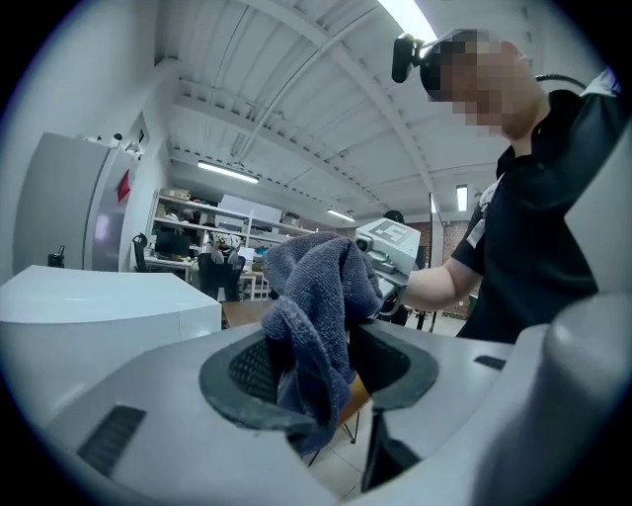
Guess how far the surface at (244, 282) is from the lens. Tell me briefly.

Maybe 309 centimeters.

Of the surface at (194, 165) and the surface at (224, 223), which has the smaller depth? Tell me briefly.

the surface at (194, 165)

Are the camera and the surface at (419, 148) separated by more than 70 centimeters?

Yes.

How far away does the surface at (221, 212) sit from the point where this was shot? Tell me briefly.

Estimated at 285 centimeters.

